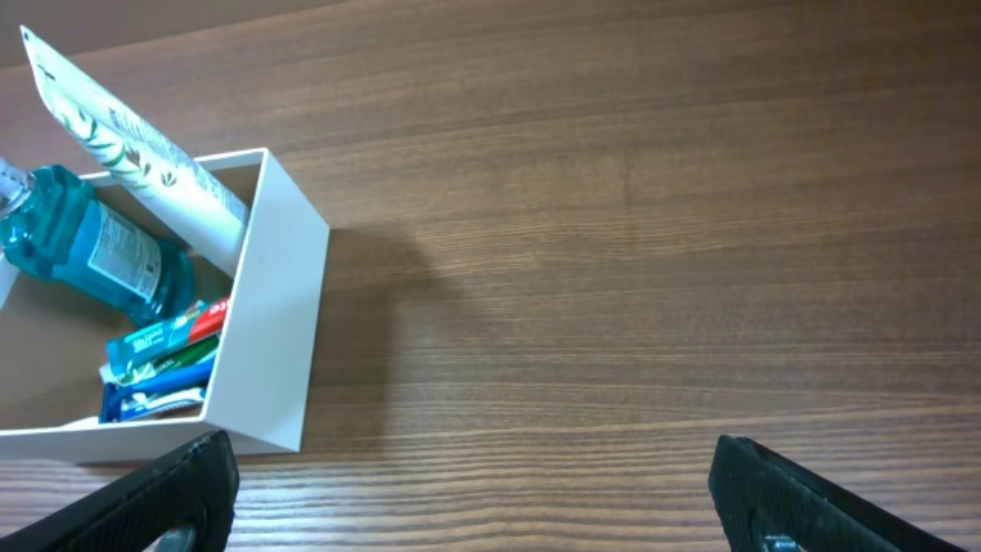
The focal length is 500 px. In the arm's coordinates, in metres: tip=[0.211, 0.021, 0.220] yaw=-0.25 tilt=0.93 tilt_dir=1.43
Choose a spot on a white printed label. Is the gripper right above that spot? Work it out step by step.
White printed label: pixel (124, 259)
Where the gripper would land: (541, 514)
Gap right in the picture ~ -0.284 m
Gap up in the picture ~ 0.157 m
Picture right, in the arm's axes = (cos(yaw), sin(yaw)) = (cos(-0.25), sin(-0.25)) = (0.969, -0.247)
Picture up, in the arm's axes = (-sin(yaw), cos(yaw)) = (0.247, 0.969)
Move = gap right * picture right + gap up * picture up = -0.284 * (0.969, -0.247) + 0.157 * (0.247, 0.969) = (-0.236, 0.222) m
Target = tip + move = (0.211, 0.021) + (-0.236, 0.222) = (-0.025, 0.243) m
Distance to move = sqrt((-0.236)**2 + 0.222**2) = 0.324 m
Lined up (within 0.02 m)? 0.324 >= 0.02, so no
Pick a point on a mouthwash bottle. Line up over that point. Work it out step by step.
Mouthwash bottle: pixel (69, 239)
Where the gripper would land: (541, 514)
Gap right in the picture ~ -0.286 m
Gap up in the picture ~ 0.150 m
Picture right, in the arm's axes = (cos(yaw), sin(yaw)) = (cos(-0.25), sin(-0.25)) = (0.969, -0.247)
Picture up, in the arm's axes = (-sin(yaw), cos(yaw)) = (0.247, 0.969)
Move = gap right * picture right + gap up * picture up = -0.286 * (0.969, -0.247) + 0.150 * (0.247, 0.969) = (-0.240, 0.216) m
Target = tip + move = (0.211, 0.021) + (-0.240, 0.216) = (-0.029, 0.237) m
Distance to move = sqrt((-0.240)**2 + 0.216**2) = 0.323 m
Lined up already (within 0.02 m)? 0.323 >= 0.02, so no
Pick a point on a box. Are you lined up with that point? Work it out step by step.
Box: pixel (59, 324)
Where the gripper would land: (541, 514)
Gap right in the picture ~ -0.338 m
Gap up in the picture ~ 0.119 m
Picture right, in the arm's axes = (cos(yaw), sin(yaw)) = (cos(-0.25), sin(-0.25)) = (0.969, -0.247)
Picture up, in the arm's axes = (-sin(yaw), cos(yaw)) = (0.247, 0.969)
Move = gap right * picture right + gap up * picture up = -0.338 * (0.969, -0.247) + 0.119 * (0.247, 0.969) = (-0.298, 0.199) m
Target = tip + move = (0.211, 0.021) + (-0.298, 0.199) = (-0.087, 0.220) m
Distance to move = sqrt((-0.298)**2 + 0.199**2) = 0.358 m
Lined up (within 0.02 m)? 0.358 >= 0.02, so no
